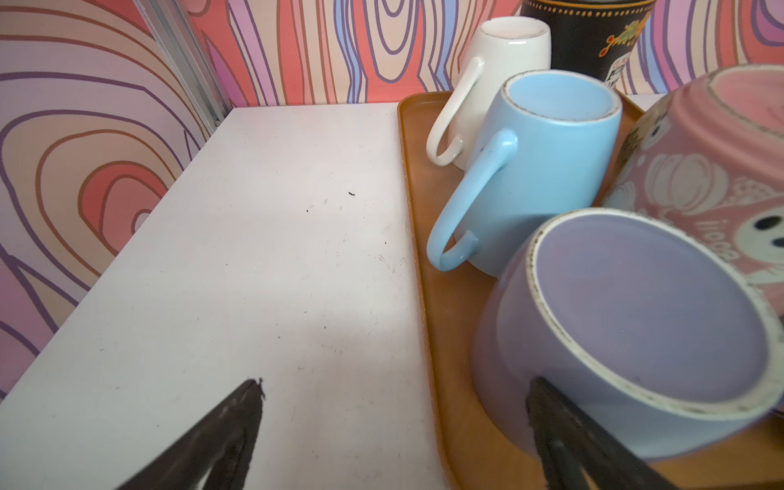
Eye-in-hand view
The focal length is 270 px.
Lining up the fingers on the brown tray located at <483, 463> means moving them 4.5 cm to the right and 6.7 cm down.
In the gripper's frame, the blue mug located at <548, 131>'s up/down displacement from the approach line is 7.3 cm up.
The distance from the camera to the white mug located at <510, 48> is 19.9 cm.
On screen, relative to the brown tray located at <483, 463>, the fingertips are higher.
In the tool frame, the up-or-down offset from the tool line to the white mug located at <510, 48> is 11.6 cm up.
